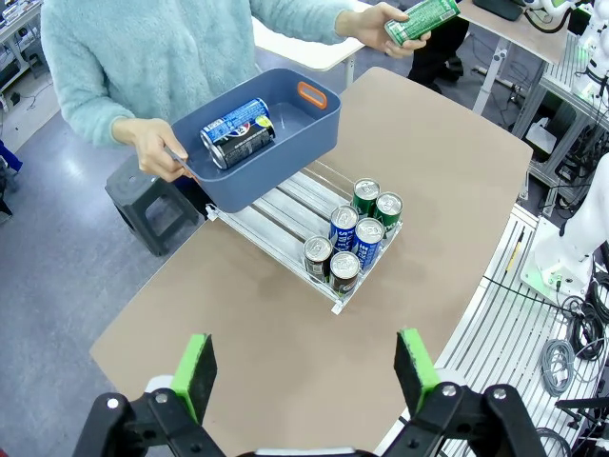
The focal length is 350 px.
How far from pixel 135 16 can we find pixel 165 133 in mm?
271

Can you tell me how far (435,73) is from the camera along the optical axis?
213.5 cm

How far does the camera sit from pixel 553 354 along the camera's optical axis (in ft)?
2.31

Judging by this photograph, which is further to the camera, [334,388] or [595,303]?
[595,303]

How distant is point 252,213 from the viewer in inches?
31.05

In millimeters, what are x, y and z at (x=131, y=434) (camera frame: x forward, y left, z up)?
(87, 56, -66)

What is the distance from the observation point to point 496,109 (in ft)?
7.37

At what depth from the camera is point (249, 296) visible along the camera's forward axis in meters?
0.70

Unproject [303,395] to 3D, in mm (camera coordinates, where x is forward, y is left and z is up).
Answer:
(603, 4, -312)

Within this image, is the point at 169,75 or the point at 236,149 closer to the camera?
the point at 236,149

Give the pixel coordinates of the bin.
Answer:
[309,129]

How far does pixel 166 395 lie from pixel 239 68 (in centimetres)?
81.5

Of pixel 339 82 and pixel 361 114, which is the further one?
pixel 339 82

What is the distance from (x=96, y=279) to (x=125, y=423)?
1.97 metres

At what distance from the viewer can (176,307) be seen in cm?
69.3

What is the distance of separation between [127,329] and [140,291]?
0.09 meters

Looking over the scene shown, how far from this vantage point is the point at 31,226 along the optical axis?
74.04 inches

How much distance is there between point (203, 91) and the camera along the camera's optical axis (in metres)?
0.71
